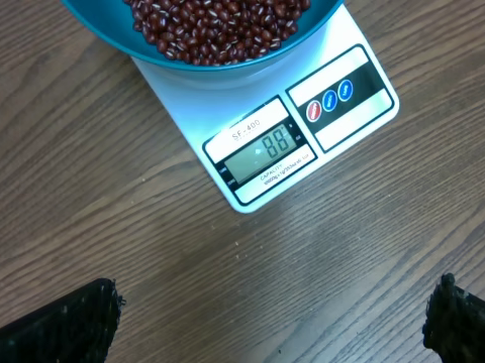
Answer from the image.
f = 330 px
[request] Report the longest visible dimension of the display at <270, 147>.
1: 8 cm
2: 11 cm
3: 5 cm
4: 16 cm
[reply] 3: 5 cm
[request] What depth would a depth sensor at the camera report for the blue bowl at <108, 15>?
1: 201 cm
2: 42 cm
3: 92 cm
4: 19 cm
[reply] 4: 19 cm
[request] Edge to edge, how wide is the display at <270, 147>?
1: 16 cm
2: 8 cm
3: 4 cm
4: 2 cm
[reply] 4: 2 cm
